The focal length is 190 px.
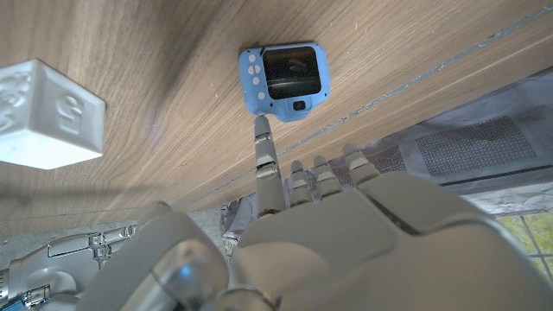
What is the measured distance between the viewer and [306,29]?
0.556ft

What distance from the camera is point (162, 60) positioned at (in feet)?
0.537

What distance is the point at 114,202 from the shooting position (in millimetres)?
510

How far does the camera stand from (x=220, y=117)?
0.263 m

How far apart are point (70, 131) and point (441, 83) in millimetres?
491

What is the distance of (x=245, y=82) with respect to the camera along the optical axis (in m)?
0.162

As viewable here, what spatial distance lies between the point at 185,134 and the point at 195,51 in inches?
5.55

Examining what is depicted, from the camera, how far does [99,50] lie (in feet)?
0.470

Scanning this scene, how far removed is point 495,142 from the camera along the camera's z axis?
0.408m

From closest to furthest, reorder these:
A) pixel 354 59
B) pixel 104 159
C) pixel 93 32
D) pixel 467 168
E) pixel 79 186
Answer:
1. pixel 93 32
2. pixel 354 59
3. pixel 104 159
4. pixel 79 186
5. pixel 467 168

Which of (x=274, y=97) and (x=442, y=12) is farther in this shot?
(x=442, y=12)

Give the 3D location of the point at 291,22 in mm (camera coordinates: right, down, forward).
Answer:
(16, -105, 160)

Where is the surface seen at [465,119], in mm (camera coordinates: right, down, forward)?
(453, -88, 452)

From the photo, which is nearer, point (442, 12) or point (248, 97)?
point (248, 97)

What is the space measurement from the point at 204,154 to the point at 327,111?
0.230 m

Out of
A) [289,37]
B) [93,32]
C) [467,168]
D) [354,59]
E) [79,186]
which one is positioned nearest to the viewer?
[93,32]

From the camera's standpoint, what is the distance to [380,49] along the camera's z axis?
8.47 inches

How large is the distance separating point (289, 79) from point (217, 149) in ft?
0.733

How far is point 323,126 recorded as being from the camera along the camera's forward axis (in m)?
0.374

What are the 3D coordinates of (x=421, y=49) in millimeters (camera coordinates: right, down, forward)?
(180, -123, 232)

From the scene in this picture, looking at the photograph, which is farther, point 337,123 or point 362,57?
point 337,123

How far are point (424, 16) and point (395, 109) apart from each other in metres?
0.219

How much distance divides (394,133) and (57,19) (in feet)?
2.039
